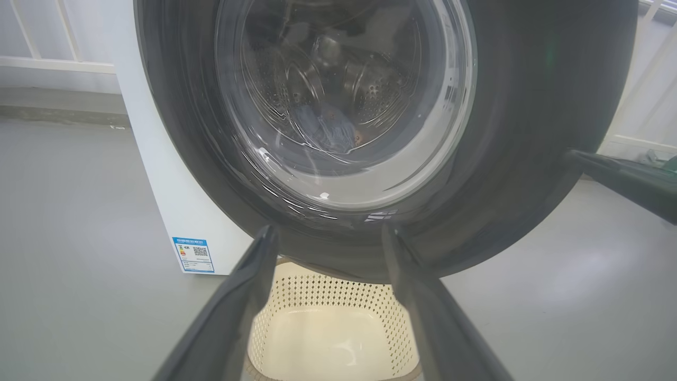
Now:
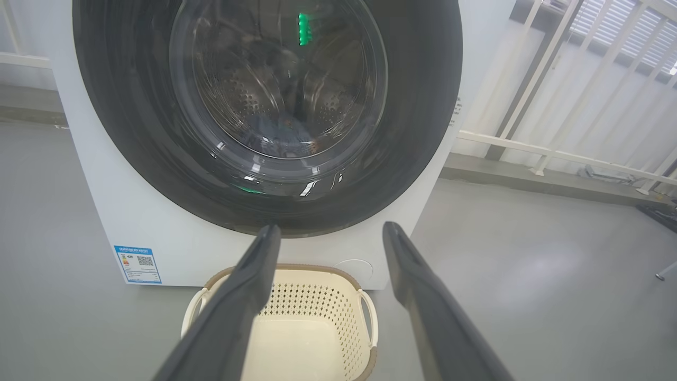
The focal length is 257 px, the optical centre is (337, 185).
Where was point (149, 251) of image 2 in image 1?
[204, 242]
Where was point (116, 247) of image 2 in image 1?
[174, 239]
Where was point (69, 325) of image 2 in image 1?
[134, 310]
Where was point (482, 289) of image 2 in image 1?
[534, 285]
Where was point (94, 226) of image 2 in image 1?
[151, 218]
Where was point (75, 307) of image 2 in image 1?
[138, 293]
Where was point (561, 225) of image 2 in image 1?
[621, 217]
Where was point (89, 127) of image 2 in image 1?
[149, 126]
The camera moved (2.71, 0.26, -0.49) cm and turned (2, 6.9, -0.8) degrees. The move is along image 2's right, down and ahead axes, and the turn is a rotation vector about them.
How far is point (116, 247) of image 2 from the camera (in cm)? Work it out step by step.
Same point in image 1: (174, 239)
Lens distortion: too large to triangulate
Depth by eye ≈ 44.6 cm
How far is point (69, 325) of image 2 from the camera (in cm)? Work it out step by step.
Same point in image 1: (134, 310)
Lens distortion: too large to triangulate
Depth by eye ≈ 43.2 cm
